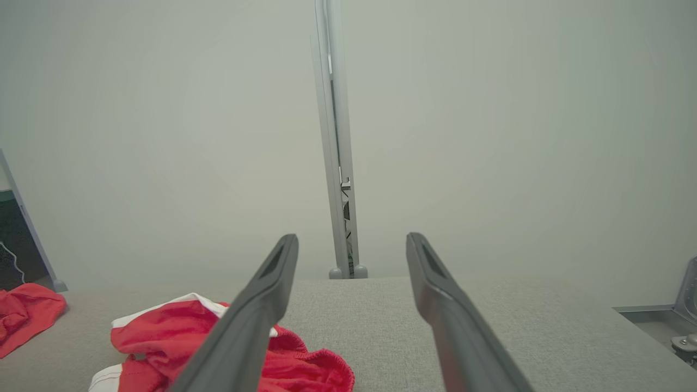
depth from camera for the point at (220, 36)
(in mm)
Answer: About 613 mm from the camera.
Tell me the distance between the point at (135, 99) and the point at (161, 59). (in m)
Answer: Close to 0.128 m.
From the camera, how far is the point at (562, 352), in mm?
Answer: Close to 278 mm.
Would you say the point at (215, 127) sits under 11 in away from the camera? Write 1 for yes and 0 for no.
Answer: 0
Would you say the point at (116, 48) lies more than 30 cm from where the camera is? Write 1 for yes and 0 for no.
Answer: 1
